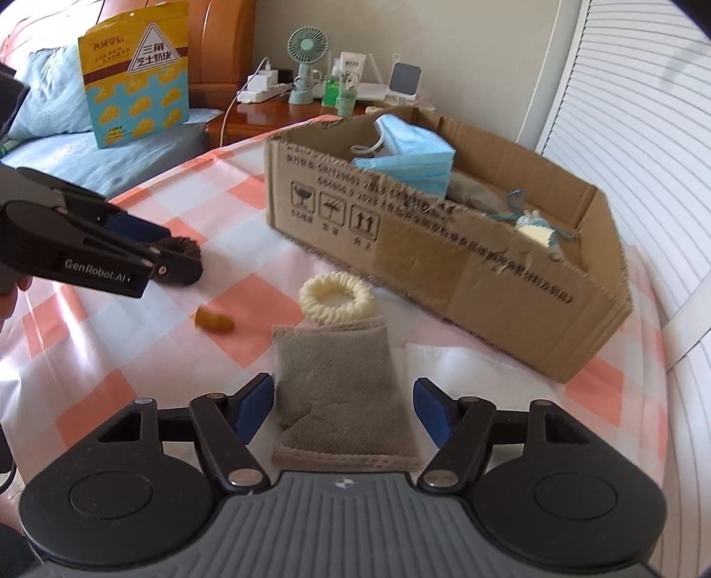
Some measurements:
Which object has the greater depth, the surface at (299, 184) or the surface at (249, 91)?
The surface at (249, 91)
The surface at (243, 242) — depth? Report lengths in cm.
24.8 centimeters
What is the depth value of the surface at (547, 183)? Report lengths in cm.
31.6 centimeters
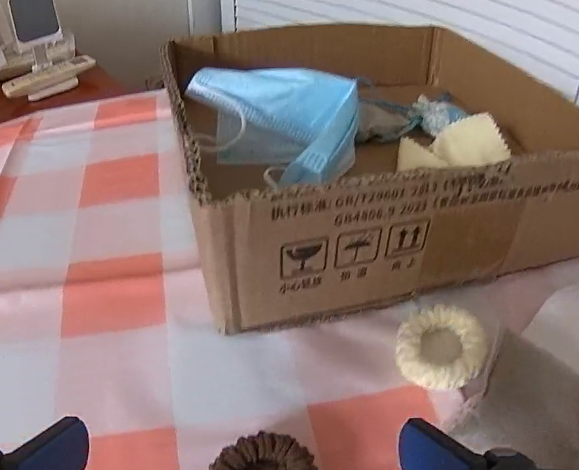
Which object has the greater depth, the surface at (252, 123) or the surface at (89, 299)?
The surface at (252, 123)
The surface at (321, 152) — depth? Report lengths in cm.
23.3 centimeters
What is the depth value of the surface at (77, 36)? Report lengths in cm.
84.2 centimeters
